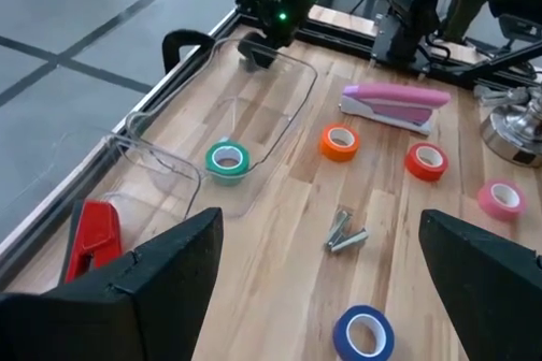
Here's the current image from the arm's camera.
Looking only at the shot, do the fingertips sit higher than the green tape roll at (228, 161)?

no

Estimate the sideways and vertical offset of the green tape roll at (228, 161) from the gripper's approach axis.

left by 0.102 metres and down by 0.103 metres

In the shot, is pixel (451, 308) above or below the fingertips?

below

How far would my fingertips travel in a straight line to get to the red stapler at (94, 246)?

approx 0.337 metres

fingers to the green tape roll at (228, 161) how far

approx 0.402 metres

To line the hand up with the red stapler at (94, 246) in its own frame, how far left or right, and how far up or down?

left by 0.217 metres and down by 0.143 metres

